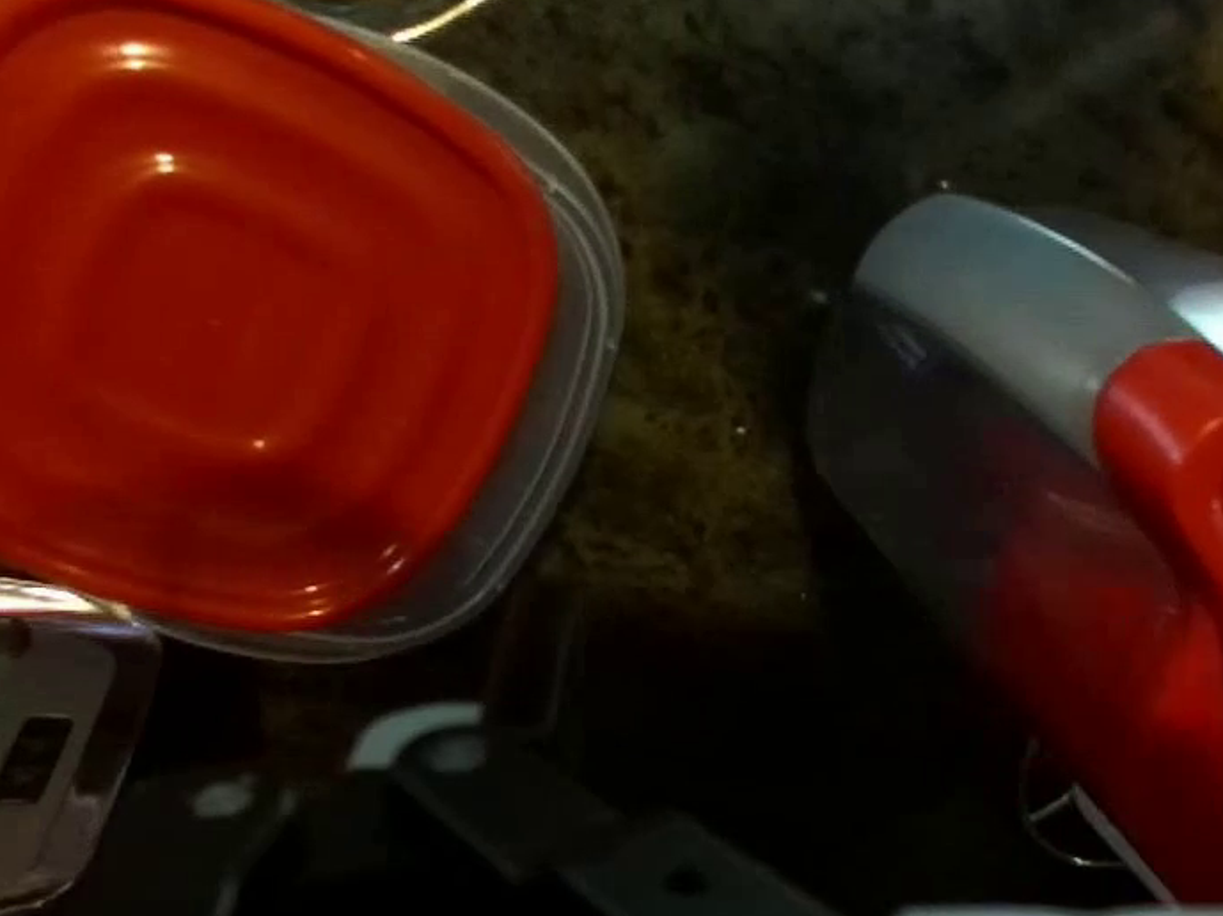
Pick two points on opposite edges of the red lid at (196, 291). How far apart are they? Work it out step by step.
Physical size ≈ 15.3 cm
Edge pixels: (69, 585), (313, 21)
Apparent size = √((313 − 69)² + (585 − 21)²) = 615 px
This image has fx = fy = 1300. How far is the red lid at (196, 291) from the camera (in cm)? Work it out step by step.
Depth = focal length × physical size / apparent size = 1300 × 15.3 / 615 = 32.3 cm
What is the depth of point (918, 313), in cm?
28.4
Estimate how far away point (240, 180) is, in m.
0.314
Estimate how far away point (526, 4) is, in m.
0.403
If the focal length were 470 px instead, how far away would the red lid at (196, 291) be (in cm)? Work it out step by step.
Depth = focal length × physical size / apparent size = 470 × 15.3 / 615 = 11.7 cm
